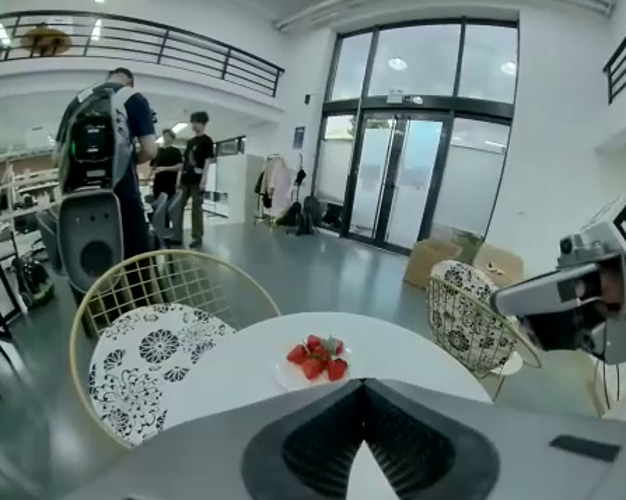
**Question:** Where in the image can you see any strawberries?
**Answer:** [315, 364]

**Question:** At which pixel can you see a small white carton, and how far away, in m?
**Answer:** I can't spot any small white carton.

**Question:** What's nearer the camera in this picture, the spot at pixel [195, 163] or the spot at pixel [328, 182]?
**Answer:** The spot at pixel [195, 163].

